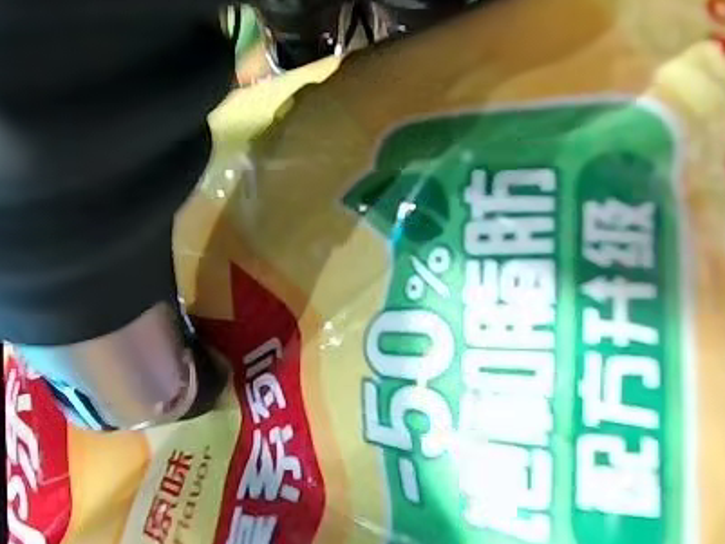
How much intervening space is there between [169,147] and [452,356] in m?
0.042

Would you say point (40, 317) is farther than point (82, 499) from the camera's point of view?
No

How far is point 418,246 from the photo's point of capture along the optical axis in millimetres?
79

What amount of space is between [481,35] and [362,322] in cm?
4.3

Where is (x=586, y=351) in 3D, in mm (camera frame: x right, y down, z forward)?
(25, 9, 66)

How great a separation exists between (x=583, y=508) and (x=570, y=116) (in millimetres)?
48

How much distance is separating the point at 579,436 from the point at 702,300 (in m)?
0.020

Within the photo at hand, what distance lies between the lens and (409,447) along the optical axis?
0.073m

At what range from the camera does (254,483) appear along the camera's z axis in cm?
8.4

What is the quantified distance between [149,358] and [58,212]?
2.9cm

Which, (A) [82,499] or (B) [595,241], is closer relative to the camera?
(B) [595,241]

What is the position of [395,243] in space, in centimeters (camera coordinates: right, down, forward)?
(0.4, -0.4, 8.0)

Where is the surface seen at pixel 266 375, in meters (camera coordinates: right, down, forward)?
(-0.016, 0.017, 0.091)

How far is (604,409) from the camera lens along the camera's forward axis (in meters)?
0.065

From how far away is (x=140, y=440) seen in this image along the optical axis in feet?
0.321

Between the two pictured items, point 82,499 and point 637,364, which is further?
point 82,499

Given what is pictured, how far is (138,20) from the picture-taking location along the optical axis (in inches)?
1.96

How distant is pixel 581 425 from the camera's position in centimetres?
6.6

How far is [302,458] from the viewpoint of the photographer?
0.261 ft

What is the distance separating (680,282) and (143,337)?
2.63 inches

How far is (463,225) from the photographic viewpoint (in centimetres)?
7.7
